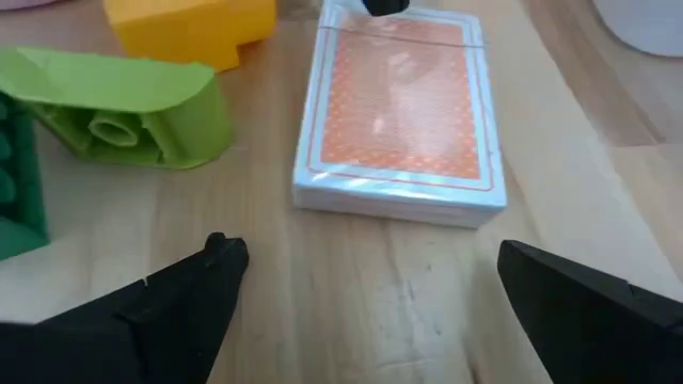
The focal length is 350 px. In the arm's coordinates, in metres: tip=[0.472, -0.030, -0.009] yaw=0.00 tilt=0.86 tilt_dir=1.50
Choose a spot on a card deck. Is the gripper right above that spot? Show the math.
Card deck: at (400, 112)
Spot straight below the gripper: (372, 259)
Error right in the image ≈ 0.008 m
Error up in the image ≈ 0.044 m
Image right, in the arm's axes = (cos(yaw), sin(yaw)) = (cos(0.00), sin(0.00)) = (1.000, 0.000)
Image up, in the arm's axes = (-sin(yaw), cos(yaw)) = (0.000, 1.000)
Move = error right × image right + error up × image up = 0.008 × (1.000, 0.000) + 0.044 × (0.000, 1.000) = (0.008, 0.044) m
Target = tip + move = (0.472, -0.030) + (0.008, 0.044) = (0.480, 0.014) m
Length of the move = √(0.008² + 0.044²) = 0.045 m
Lined up (within 0.02 m)? 0.045 ≥ 0.02, so no
